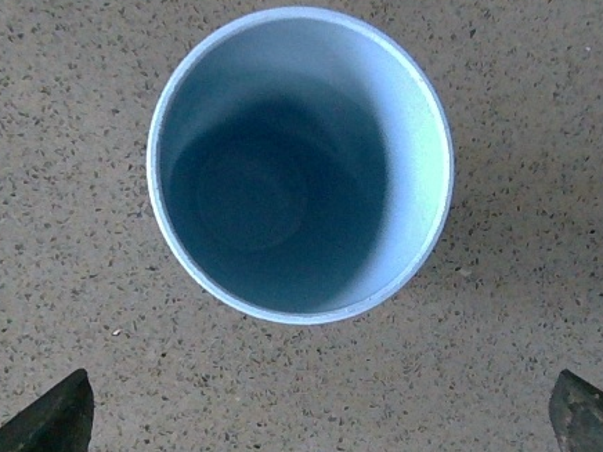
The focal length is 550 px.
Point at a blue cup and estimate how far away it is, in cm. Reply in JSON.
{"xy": [302, 169], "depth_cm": 24.4}
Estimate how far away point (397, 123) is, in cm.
16.0
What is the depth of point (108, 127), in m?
0.231
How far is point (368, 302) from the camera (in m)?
0.142
